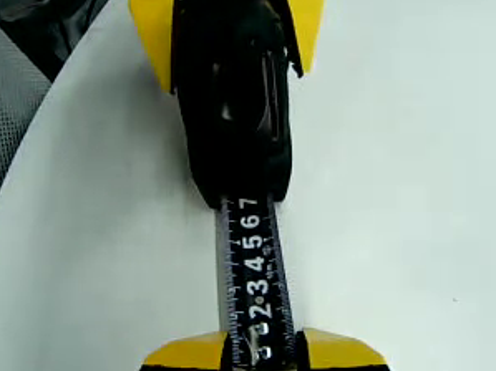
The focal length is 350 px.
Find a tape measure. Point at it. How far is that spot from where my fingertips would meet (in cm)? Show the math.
Where the fingertips would meet: pixel (264, 330), depth ≈ 12.5 cm
Tape measure: pixel (252, 267), depth ≈ 13.5 cm
Forward = object depth - fingertip depth = 13.5 - 12.5 = 1.0 cm
Right of the fingertips ≈ -0.4 cm
Down from the fingertips ≈ -2.3 cm
Total distance = √(forward² + right² + down²) = √(1.0² + (-0.4)² + (-2.3)²) = 2.5 cm
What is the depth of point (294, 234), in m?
0.153
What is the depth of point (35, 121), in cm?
22.3
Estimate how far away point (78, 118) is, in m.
0.219
